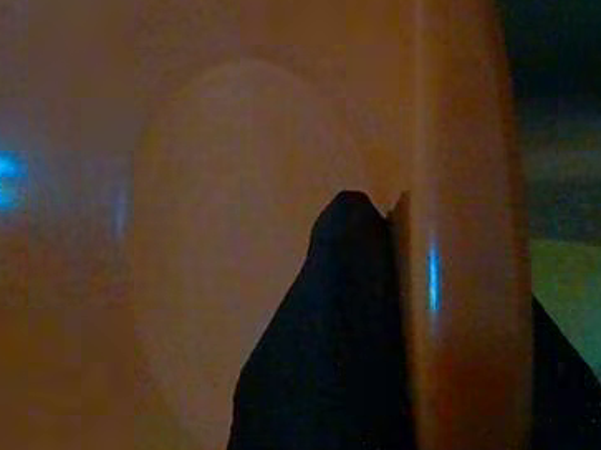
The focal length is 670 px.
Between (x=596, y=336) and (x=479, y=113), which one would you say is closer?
(x=479, y=113)

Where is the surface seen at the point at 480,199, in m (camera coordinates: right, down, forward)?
(0.017, -0.002, 0.061)

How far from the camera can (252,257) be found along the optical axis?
150 millimetres

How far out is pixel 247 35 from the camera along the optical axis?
0.479ft

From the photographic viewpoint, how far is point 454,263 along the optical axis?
0.196 feet

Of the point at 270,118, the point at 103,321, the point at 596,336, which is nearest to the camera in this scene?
the point at 270,118

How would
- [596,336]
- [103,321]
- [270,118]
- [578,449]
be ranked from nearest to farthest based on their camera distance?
[578,449] < [270,118] < [103,321] < [596,336]

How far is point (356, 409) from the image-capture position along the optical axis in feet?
0.198

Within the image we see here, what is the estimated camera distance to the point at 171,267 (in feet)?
0.566

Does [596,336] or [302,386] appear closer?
[302,386]

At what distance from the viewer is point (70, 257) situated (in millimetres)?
192

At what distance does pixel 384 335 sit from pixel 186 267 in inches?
4.23

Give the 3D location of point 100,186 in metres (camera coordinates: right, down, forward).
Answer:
(-0.056, -0.011, 0.187)

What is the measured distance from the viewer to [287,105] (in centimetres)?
14.0

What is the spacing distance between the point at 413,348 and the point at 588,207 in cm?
26.0

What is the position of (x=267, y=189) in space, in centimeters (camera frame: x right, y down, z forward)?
(-0.7, -0.8, 14.5)

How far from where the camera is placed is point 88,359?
0.185 m

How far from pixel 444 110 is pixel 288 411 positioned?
0.032 m

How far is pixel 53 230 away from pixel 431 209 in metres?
0.155

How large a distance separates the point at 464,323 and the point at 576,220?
0.844ft

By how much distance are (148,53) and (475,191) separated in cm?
12.8

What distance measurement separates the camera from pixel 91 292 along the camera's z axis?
0.620 ft
